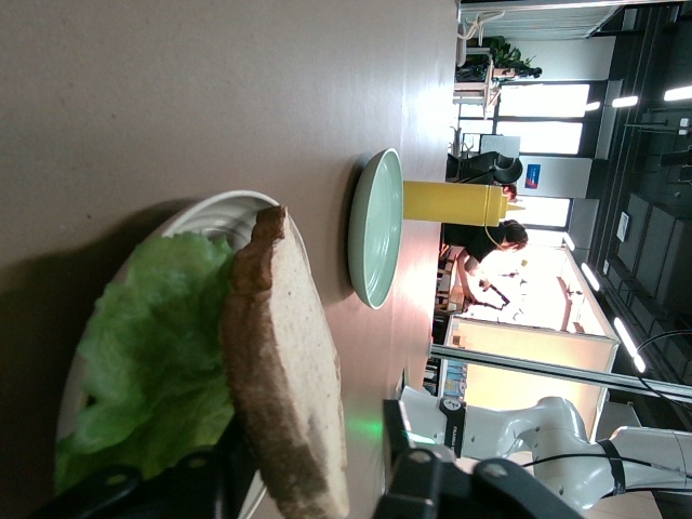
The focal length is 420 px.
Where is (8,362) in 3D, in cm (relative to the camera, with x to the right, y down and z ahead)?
(-11.2, 3.3, 13.7)

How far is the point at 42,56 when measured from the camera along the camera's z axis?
0.449 ft

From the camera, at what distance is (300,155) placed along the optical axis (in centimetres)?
33.1

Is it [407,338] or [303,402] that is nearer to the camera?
[303,402]

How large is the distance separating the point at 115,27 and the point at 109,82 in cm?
2.1

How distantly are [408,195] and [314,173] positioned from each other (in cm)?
33.7

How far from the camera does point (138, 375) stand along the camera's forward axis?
14.2cm

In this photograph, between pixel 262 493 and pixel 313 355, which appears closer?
pixel 313 355

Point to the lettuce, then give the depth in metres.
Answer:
[151, 335], 0.139 metres

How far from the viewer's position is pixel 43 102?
13.9 cm

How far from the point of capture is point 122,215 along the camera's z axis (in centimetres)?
17.5

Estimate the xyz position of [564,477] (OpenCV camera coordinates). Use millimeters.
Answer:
(393, 390, 758)

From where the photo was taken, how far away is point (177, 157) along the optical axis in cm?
20.2

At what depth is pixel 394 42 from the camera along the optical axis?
1.886ft

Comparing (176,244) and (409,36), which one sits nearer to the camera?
(176,244)

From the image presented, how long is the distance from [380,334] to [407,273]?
0.231m

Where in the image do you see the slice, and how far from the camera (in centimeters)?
(287,368), 12.0 centimeters

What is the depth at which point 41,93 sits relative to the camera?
5.43 inches

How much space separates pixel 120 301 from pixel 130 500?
0.062 m
